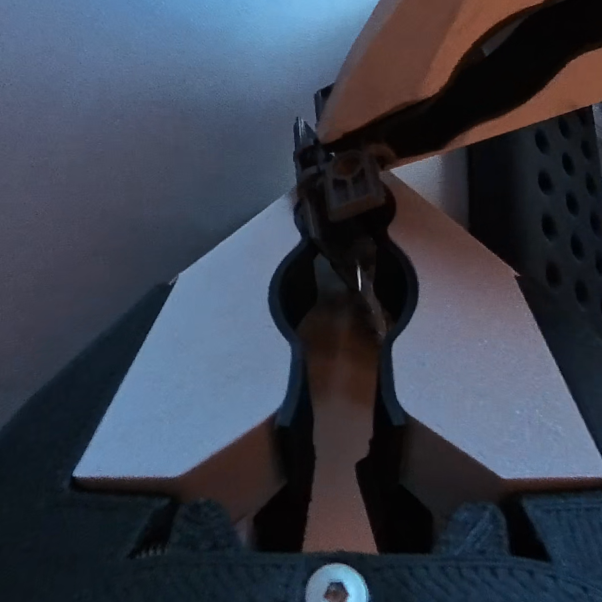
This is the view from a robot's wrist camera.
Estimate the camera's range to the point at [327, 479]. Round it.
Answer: 15 cm
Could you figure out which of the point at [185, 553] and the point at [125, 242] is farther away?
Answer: the point at [125, 242]
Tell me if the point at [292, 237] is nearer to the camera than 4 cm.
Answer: no
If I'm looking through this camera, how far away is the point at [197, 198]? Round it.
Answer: 14 cm
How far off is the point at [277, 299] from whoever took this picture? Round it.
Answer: 9 cm
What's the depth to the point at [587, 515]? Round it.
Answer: 6 cm
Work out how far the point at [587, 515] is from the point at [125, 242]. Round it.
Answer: 10 cm
